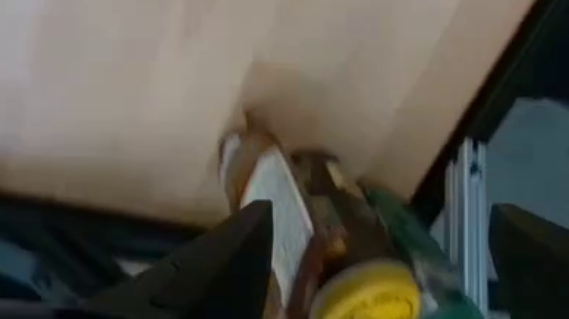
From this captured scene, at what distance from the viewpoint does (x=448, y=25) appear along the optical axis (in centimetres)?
26.1

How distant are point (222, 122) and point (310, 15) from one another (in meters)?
0.073

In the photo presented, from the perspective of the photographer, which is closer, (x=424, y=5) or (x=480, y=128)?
(x=424, y=5)

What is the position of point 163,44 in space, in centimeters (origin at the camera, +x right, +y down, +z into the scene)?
(-5.7, -5.5, 23.0)

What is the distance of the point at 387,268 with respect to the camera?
19.8 cm

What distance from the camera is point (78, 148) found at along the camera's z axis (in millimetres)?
249

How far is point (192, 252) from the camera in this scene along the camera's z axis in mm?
81

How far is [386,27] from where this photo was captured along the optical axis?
0.252 metres

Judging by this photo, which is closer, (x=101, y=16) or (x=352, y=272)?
(x=352, y=272)

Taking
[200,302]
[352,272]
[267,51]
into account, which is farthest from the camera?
[267,51]

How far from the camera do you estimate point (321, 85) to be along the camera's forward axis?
262mm

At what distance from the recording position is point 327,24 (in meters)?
0.243

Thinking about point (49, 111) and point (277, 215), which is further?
point (49, 111)

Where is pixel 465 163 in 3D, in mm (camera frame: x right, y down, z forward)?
(118, 2, 301)

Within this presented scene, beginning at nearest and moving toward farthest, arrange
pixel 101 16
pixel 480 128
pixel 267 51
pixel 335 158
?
pixel 101 16 → pixel 267 51 → pixel 335 158 → pixel 480 128

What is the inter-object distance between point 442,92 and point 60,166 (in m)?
0.217

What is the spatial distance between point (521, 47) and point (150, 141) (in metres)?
0.222

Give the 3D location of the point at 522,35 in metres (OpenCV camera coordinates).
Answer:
(0.144, -0.075, 0.273)

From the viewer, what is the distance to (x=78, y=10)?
214 mm

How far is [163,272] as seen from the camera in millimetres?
74

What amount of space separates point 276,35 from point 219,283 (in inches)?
7.37

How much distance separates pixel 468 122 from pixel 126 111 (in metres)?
0.206
